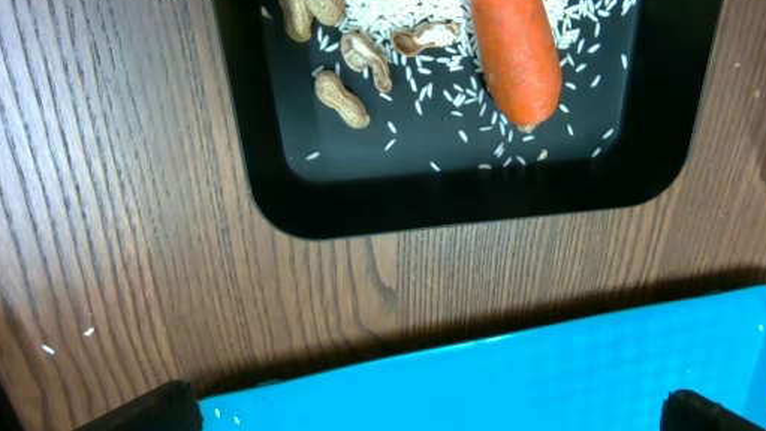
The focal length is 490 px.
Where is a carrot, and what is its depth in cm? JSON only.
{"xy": [513, 30], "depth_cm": 18.6}
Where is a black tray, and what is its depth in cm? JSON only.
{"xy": [371, 190], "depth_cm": 22.9}
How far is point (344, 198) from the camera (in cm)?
22.5
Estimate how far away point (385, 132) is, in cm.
22.2
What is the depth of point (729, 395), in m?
0.358
